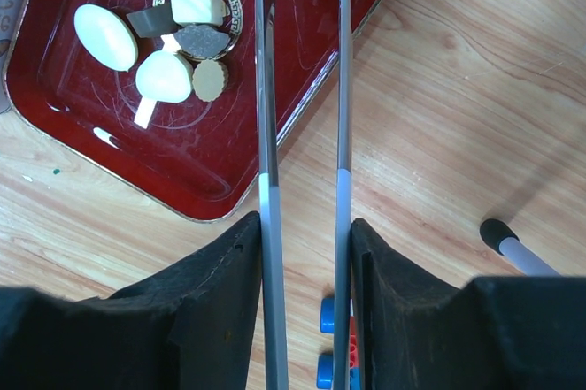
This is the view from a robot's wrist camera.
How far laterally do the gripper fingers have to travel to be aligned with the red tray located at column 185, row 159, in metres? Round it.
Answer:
left: 0.09
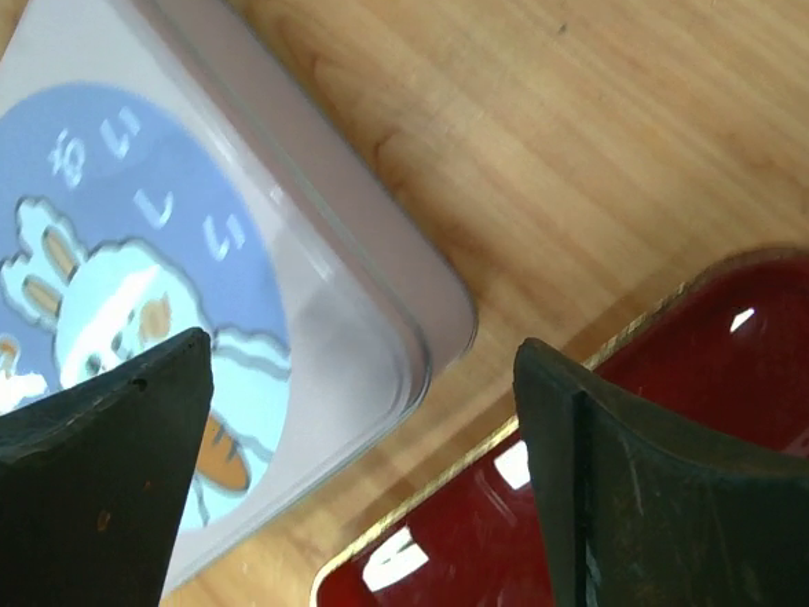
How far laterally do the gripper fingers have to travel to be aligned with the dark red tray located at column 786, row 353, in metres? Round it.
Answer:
right: 0.12
